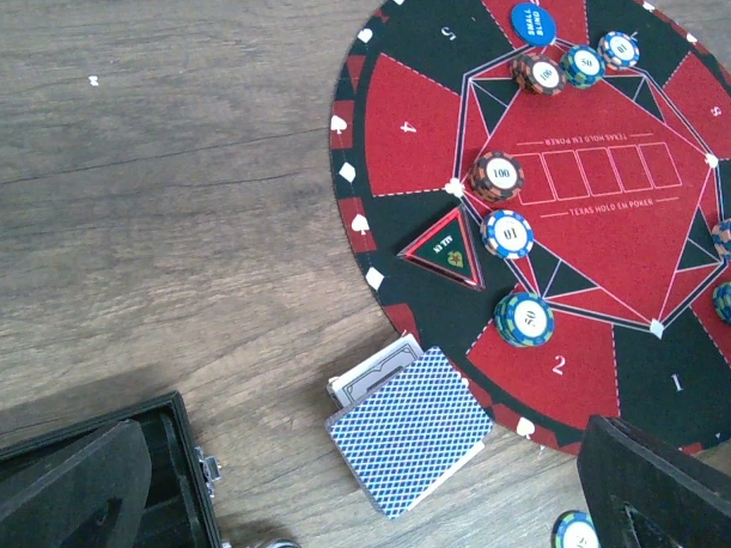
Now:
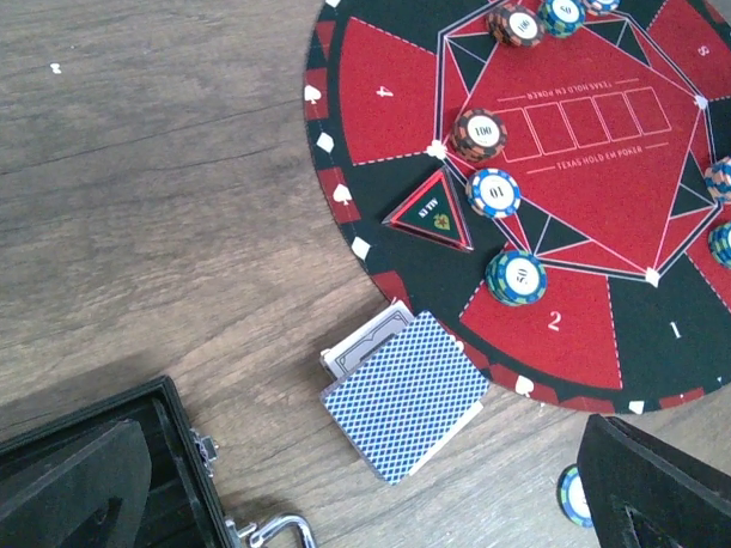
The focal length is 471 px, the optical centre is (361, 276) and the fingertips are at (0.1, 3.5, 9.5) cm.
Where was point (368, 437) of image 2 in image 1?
[371, 469]
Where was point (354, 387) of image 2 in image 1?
[361, 417]
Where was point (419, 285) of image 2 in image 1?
[429, 319]
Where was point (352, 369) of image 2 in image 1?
[359, 398]
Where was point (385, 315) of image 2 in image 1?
[395, 347]
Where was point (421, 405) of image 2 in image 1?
[425, 440]
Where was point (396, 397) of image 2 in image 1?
[401, 431]
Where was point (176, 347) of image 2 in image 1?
[186, 363]
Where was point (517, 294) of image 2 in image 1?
[524, 336]
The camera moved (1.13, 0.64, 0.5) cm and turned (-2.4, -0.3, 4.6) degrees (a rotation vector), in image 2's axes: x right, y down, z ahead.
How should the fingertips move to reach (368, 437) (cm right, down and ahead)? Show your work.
In image 1: (371, 469)
Lens distortion: small
With the camera's turn undone = (371, 469) rotated by (2.4, 0.3, -4.6) degrees = (388, 445)
Shift in x = 388 - 368 = 20 px
Pixels from centre = 388 - 361 = 27 px
Depth = (focal length * move right - pixels from centre * move ahead) / shift = (471 * 1.13 - 27 * 0.5) / 20 = (532.23 - 13.5) / 20 = 518.73 / 20 = 25.9 cm
Right of the camera = (x - centre x) * depth / focal length = (368 - 361) * 25.9 / 471 = 0.4 cm
Down from the camera = (y - centre y) * depth / focal length = (437 - 276) * 25.9 / 471 = 8.9 cm
From the fingertips = (right, down, depth) - fingertips = (0.4, 8.9, 25.9) - (0.1, 3.5, 9.5) = (0.3, 5.4, 16.4) cm
Between the fingers? no
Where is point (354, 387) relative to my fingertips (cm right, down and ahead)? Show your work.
In image 1: (361, 417)
Lens distortion: small
With the camera's turn undone = (361, 417) rotated by (2.4, 0.3, -4.6) degrees = (374, 395)
Shift in x = 374 - 354 = 20 px
Pixels from centre = 374 - 361 = 13 px
Depth = (focal length * move right - pixels from centre * move ahead) / shift = (471 * 1.13 - 13 * 0.5) / 20 = (532.23 - 6.5) / 20 = 525.73 / 20 = 26.3 cm
Right of the camera = (x - centre x) * depth / focal length = (354 - 361) * 26.3 / 471 = -0.4 cm
Down from the camera = (y - centre y) * depth / focal length = (387 - 276) * 26.3 / 471 = 6.2 cm
From the fingertips = (right, down, depth) - fingertips = (-0.4, 6.2, 26.3) - (0.1, 3.5, 9.5) = (-0.5, 2.7, 16.8) cm
Between the fingers? no
